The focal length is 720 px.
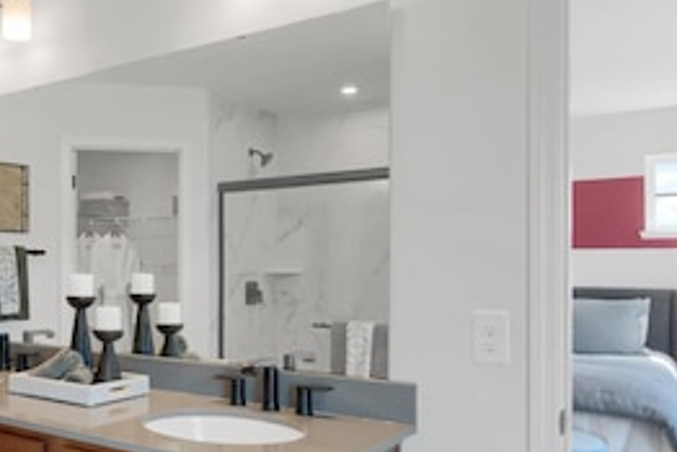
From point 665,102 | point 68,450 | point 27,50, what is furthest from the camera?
point 665,102

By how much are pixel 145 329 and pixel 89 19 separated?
1100mm

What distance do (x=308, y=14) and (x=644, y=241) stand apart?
4.67m

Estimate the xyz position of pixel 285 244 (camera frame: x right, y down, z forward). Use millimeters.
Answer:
(-165, 54, 2097)

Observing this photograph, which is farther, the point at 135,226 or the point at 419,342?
the point at 135,226

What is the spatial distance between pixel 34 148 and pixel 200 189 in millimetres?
783

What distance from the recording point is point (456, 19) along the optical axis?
6.15 ft

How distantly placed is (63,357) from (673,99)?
4935mm

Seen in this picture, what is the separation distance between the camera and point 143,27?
7.53 feet

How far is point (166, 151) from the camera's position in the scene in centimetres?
226

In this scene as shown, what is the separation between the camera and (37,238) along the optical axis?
2.49 meters

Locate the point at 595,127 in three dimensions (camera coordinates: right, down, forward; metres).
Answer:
(1.88, -0.73, 6.26)

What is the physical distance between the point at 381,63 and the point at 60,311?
138 cm

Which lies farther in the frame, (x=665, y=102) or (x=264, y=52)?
(x=665, y=102)

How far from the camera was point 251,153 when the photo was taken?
7.04 ft

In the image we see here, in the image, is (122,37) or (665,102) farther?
(665,102)

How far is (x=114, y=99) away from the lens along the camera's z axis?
2353 mm

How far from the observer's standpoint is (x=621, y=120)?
20.4 feet

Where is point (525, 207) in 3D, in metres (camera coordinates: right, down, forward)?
(0.40, -0.04, 1.78)

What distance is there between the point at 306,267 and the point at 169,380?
1.96 feet

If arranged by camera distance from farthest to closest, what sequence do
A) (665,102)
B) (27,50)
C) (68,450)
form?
(665,102) → (27,50) → (68,450)

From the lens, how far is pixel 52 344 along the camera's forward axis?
8.07 feet

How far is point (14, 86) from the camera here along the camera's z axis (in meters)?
2.58
